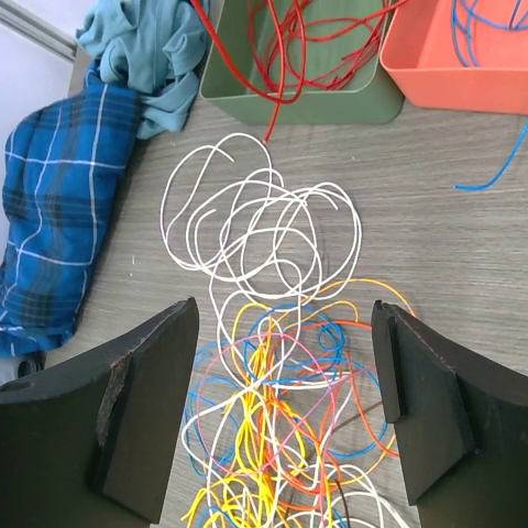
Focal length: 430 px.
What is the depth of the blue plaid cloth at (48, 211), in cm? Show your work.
Actual size ≈ 38.5 cm
Edges: (3, 355), (95, 64)
Apparent size = √((95 − 3)² + (355 − 64)²) = 305 px
Depth = focal length × actual size / apparent size = 430 × 38.5 / 305 = 54.3 cm
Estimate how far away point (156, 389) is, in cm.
10.7
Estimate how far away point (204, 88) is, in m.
0.404
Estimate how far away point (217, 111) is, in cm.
47.5
